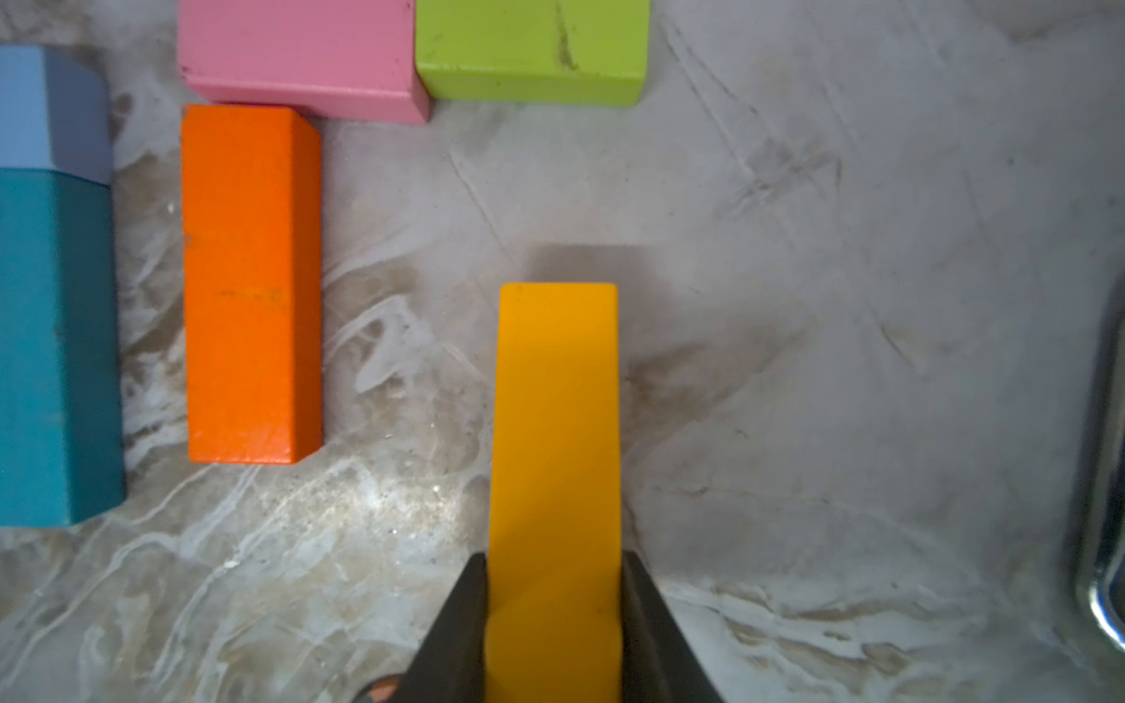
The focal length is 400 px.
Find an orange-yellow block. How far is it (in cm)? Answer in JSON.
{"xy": [252, 150], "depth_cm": 10.3}
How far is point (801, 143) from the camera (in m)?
0.118
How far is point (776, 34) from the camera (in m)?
0.116
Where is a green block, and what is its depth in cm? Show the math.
Pixel: (494, 50)
Edges: (415, 52), (647, 52)
Apparent size = 647 − 415 = 232 px
Real size ≈ 6.0 cm
Depth = focal length × real size / apparent size = 400 × 6.0 / 232 = 10.3 cm
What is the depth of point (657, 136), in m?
0.117
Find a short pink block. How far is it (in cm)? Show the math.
Pixel: (322, 57)
Edges: (179, 62), (413, 62)
Apparent size = 413 − 179 = 234 px
Real size ≈ 6.0 cm
Depth = focal length × real size / apparent size = 400 × 6.0 / 234 = 10.3 cm
